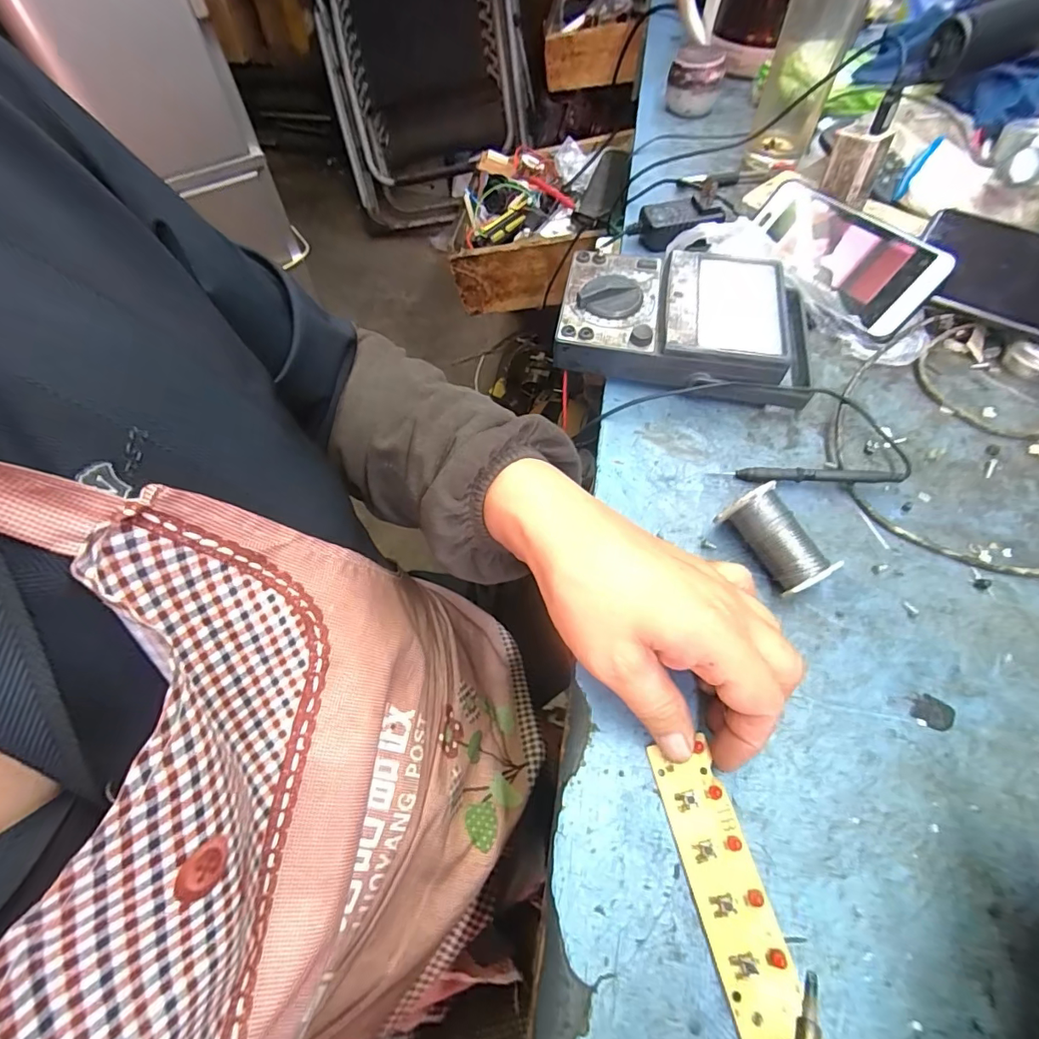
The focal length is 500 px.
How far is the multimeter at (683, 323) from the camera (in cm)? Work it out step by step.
Edges: (558, 311), (806, 337)
True size ≈ 19.5 cm
Apparent size = √((806 - 558)² + (337 - 311)²) = 249 px
Distance = focal length · true size / apparent size = 500 · 19.5 / 249 = 39.2 cm
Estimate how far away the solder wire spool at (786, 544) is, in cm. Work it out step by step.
Edges: (741, 496), (814, 585)
True size ≈ 6.9 cm
Apparent size = √((814 - 741)² + (585 - 496)²) = 115 px
Distance = focal length · true size / apparent size = 500 · 6.9 / 115 = 30.0 cm
